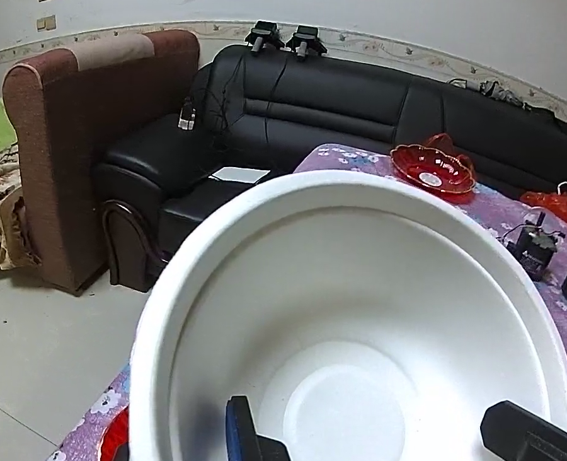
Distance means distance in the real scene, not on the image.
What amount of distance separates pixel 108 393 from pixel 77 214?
1.181 meters

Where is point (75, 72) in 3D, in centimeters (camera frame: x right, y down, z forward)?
(-61.3, -53.3, 102.9)

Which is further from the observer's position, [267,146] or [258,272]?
[267,146]

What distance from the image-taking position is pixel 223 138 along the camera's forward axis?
5.191ft

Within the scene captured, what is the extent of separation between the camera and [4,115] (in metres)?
1.851

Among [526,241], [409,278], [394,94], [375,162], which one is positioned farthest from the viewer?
[394,94]

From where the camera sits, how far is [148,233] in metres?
1.305

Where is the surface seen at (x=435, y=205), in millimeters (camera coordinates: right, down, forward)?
(56, -11, 136)

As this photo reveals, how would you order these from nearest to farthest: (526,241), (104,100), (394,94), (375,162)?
(526,241)
(375,162)
(104,100)
(394,94)

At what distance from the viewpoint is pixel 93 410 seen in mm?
225

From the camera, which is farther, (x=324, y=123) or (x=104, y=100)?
(x=324, y=123)

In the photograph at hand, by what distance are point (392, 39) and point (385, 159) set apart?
114.5 cm

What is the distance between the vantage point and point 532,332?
4.81 inches

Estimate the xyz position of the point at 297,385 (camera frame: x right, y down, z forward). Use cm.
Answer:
(0.7, 5.7, 13.6)

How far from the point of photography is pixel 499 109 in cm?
138.6

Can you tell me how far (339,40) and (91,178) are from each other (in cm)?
121.2

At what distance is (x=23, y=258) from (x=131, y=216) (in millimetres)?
499

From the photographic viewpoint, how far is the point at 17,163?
151.3 centimetres

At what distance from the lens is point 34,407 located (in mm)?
920

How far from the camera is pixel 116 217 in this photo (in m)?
1.313

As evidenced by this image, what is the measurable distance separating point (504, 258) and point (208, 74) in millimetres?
1663

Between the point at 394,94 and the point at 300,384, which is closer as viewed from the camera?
the point at 300,384

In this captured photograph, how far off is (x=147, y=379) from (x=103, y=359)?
1260 mm
